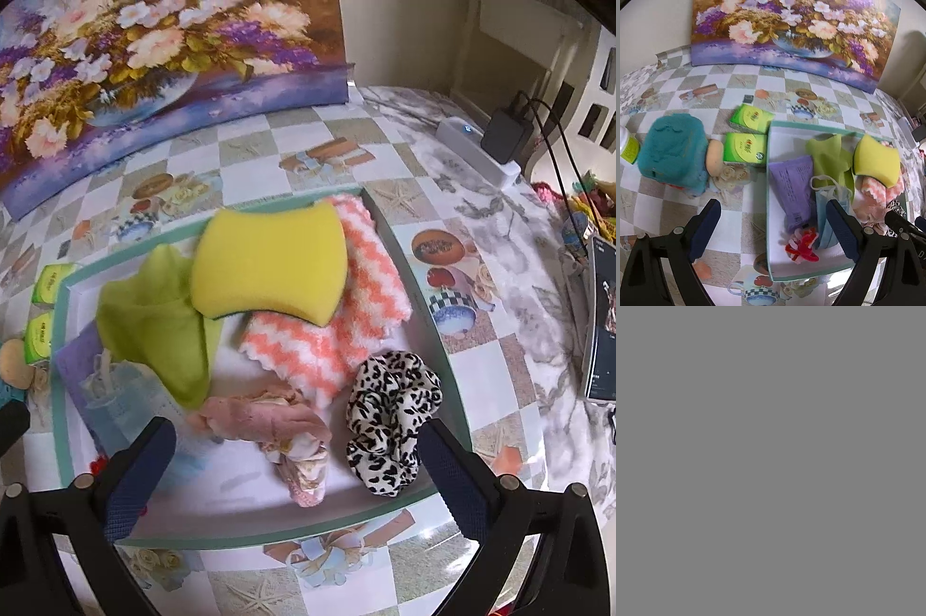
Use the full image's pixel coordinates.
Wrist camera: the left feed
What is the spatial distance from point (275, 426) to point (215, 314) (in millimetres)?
86

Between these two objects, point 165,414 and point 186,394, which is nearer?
point 165,414

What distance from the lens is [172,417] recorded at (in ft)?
0.50

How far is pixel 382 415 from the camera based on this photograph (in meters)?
0.16

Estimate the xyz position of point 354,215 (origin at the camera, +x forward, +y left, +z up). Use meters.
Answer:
(0.200, -0.034, 0.066)

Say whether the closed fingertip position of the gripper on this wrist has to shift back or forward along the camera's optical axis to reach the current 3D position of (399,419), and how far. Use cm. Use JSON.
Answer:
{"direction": "forward", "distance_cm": 2.1}

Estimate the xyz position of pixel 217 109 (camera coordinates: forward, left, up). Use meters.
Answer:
(0.317, 0.118, 0.275)

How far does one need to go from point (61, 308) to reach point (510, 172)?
503 mm

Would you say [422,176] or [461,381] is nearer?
[461,381]

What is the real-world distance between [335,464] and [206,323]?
5.16 inches

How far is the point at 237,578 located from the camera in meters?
0.14

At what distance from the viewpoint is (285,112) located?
335 mm

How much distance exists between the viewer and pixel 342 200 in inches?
8.39

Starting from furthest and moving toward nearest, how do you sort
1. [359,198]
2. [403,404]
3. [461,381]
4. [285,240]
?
[359,198] → [461,381] → [285,240] → [403,404]

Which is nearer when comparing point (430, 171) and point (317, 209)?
point (317, 209)

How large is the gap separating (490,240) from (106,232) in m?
0.41

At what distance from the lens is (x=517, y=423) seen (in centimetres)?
17.6

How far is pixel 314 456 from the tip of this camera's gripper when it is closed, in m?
0.04

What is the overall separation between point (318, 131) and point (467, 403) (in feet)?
1.08

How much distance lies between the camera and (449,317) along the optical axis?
214 mm

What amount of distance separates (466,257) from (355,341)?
0.15 metres

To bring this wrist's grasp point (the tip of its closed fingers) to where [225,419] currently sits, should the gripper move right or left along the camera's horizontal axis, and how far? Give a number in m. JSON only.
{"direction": "left", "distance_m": 0.040}

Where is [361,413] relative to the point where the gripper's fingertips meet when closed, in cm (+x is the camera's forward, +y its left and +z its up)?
(3.6, -3.7, -1.4)

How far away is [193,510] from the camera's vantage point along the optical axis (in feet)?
0.51

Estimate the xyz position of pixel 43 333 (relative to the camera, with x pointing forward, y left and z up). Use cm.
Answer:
(19.0, 25.0, -1.7)

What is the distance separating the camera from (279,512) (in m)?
0.16

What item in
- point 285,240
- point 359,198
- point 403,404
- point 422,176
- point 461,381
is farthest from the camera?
point 422,176
